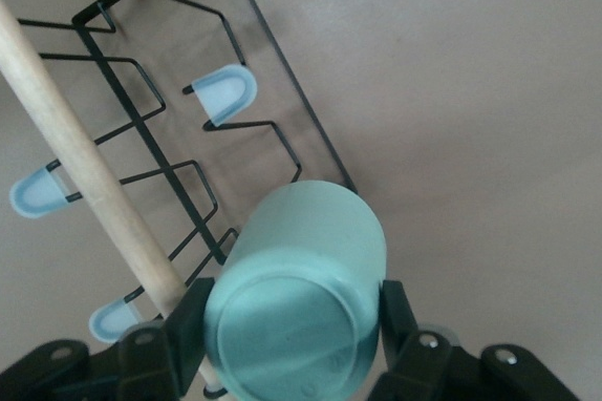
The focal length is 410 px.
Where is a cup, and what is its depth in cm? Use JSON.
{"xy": [296, 291], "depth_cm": 12.9}
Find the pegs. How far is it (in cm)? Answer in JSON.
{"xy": [224, 91], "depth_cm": 17.0}
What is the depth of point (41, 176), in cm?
19.3
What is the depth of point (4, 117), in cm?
34.0
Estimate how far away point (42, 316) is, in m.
0.382
